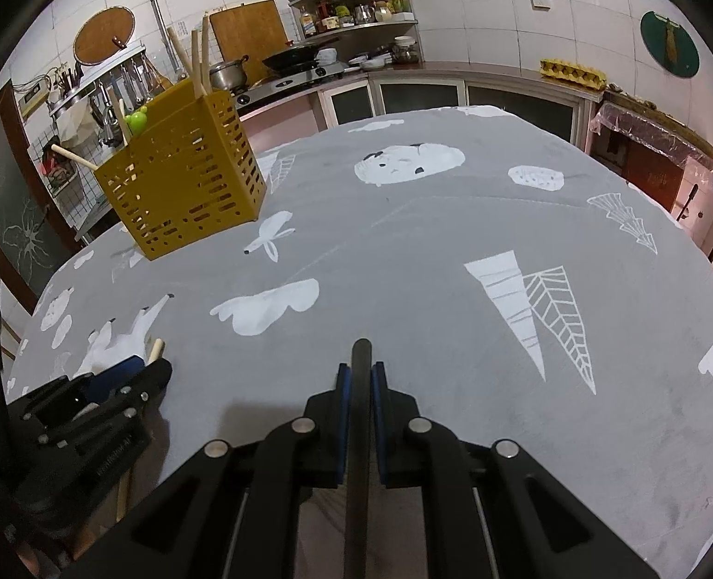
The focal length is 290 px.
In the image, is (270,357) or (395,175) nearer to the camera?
(270,357)

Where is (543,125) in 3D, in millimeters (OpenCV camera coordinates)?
(701, -628, 771)

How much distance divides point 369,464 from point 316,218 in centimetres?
18.2

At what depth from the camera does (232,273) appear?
0.203 meters

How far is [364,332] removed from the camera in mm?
144

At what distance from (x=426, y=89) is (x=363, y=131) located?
100.9 cm

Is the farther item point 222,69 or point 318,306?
point 222,69

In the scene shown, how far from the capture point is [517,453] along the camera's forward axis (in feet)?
0.196

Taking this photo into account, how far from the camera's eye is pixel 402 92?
44.28 inches

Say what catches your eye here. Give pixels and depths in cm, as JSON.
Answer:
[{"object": "round table", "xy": [450, 215], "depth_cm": 19.3}, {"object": "yellow slotted utensil holder", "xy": [183, 172], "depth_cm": 20.8}, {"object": "dark metal utensil handle", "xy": [360, 353], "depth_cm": 13.3}]

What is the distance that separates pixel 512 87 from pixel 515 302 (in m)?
1.078

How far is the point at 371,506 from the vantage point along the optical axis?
87 mm

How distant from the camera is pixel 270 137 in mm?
1094

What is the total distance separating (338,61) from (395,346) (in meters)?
2.027

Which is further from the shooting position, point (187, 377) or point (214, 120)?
point (214, 120)

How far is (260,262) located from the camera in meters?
0.203

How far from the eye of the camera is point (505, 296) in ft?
0.451

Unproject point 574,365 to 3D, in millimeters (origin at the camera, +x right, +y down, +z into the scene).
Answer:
(103, 35, 102)
